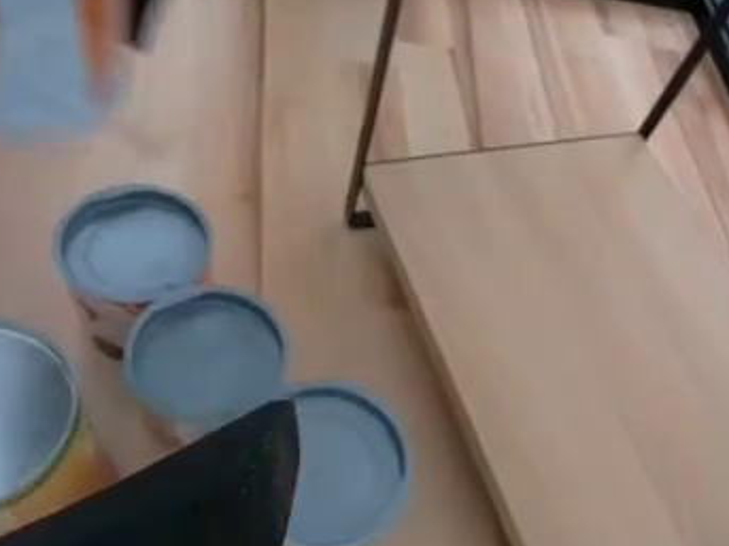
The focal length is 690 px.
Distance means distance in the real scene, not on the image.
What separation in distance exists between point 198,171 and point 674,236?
0.285 metres

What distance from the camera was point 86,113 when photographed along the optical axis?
19.1 centimetres

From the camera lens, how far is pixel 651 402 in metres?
0.327

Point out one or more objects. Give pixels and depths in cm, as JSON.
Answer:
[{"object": "shelf", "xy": [623, 366], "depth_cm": 33.7}]

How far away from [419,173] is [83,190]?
182mm

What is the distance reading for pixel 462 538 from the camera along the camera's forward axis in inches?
12.65

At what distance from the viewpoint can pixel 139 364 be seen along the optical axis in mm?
293

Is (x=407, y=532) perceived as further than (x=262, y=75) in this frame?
No

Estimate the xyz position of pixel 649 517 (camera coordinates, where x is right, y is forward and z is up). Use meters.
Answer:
(0.130, 0.293, -0.111)

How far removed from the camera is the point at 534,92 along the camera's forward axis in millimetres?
519

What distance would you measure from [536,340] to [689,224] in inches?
5.81

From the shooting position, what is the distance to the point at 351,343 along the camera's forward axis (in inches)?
14.68

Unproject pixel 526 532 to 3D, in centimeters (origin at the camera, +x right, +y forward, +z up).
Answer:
(6.9, 28.3, -11.1)

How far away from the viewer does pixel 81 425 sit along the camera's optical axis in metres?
0.240

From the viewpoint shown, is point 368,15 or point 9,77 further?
point 368,15

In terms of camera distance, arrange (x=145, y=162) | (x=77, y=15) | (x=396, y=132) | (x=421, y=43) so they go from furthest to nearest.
(x=421, y=43), (x=396, y=132), (x=145, y=162), (x=77, y=15)

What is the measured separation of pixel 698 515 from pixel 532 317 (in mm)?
123

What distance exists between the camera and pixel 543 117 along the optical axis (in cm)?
50.4
